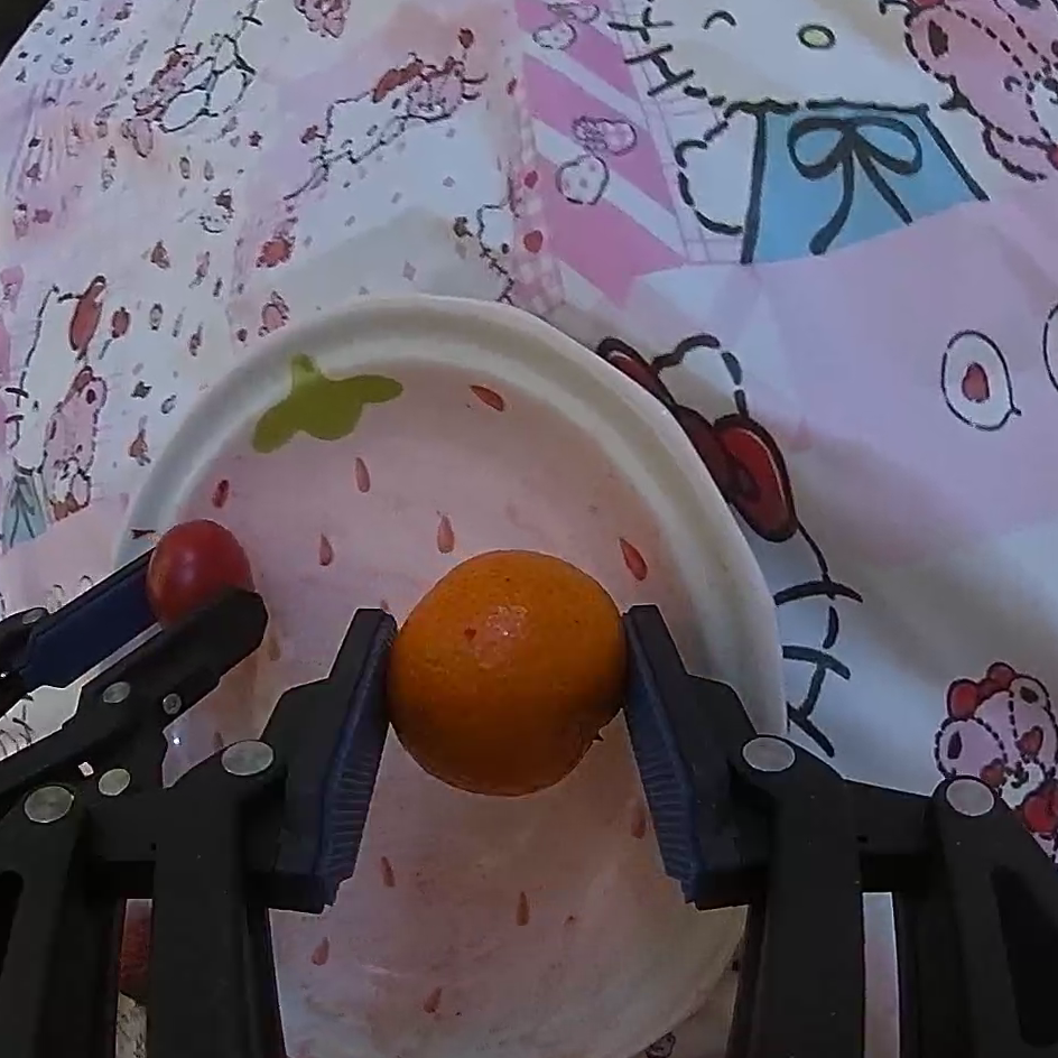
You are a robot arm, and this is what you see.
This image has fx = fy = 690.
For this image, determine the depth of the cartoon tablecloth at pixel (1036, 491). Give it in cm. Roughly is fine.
The cartoon tablecloth at pixel (1036, 491) sits about 9 cm away.
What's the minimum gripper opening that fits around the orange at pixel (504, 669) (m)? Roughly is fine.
0.04 m wide.
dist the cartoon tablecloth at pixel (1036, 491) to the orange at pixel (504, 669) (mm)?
Just about 90 mm.
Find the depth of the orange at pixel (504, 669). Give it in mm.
Depth: 98 mm.
